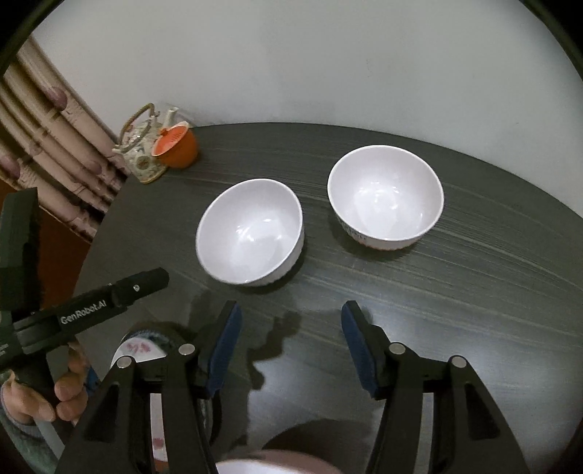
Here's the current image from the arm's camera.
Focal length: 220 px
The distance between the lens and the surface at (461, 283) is 18.0 cm.
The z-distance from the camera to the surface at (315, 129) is 31.9 cm.
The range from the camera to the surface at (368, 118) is 30.9 cm.
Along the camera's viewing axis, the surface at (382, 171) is 22.4 cm out.
